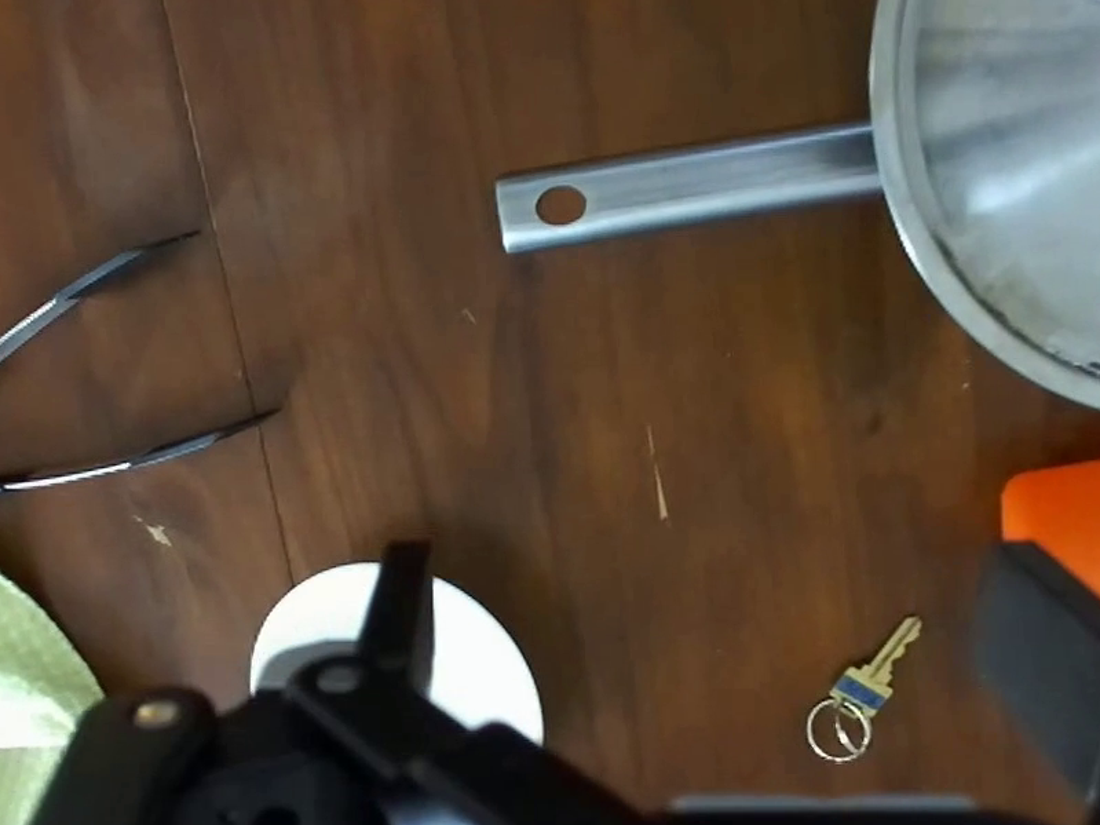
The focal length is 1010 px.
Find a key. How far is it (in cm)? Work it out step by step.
Position in the image: (863, 686)
Opposite edges: (848, 706), (922, 622)
Span in the image = √((922 − 848)² + (706 − 622)²) = 112 px
Physical span ≈ 4.6 cm
Distance from the camera = focal length × physical span ÷ span in the image = 1010 × 4.6 ÷ 112 = 41.5 cm
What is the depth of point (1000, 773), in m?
0.41
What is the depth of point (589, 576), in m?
0.44
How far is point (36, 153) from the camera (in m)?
0.46
